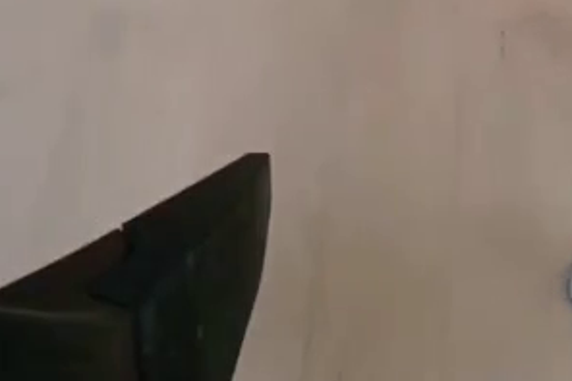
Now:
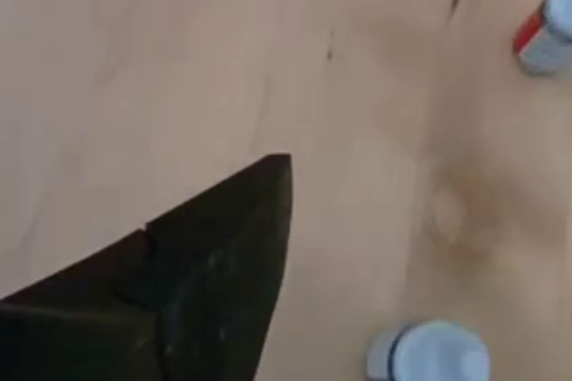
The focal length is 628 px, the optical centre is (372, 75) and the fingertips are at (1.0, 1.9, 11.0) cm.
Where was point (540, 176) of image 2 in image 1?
out of view
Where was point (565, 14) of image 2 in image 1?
out of view
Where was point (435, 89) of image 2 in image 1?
out of view
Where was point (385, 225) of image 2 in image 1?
[565, 182]
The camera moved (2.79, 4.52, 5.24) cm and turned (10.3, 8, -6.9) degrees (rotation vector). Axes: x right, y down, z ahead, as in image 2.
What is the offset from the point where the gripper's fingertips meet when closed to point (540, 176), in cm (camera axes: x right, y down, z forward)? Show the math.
Match in image 1: out of view, so can't triangulate
Estimated depth ≈ 19.7 cm
Right of the camera = (x - centre x) · depth / focal length = (540 - 372) · 19.7 / 628 = 5.3 cm
Down from the camera = (y - centre y) · depth / focal length = (176 - 75) · 19.7 / 628 = 3.2 cm
Offset = (right, down, depth) - fingertips = (5.3, 3.2, 19.7) - (1.0, 1.9, 11.0) = (4.3, 1.3, 8.7) cm
If I closed now, would that point be between the fingertips? no
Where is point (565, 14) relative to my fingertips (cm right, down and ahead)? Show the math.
Match in image 1: out of view, so can't triangulate
Estimated depth ≈ 18.0 cm
Right of the camera = (x - centre x) · depth / focal length = (565 - 372) · 18.0 / 628 = 5.5 cm
Down from the camera = (y - centre y) · depth / focal length = (14 - 75) · 18.0 / 628 = -1.7 cm
Offset = (right, down, depth) - fingertips = (5.5, -1.7, 18.0) - (1.0, 1.9, 11.0) = (4.5, -3.6, 7.0) cm
If I closed now, would that point be between the fingertips? no
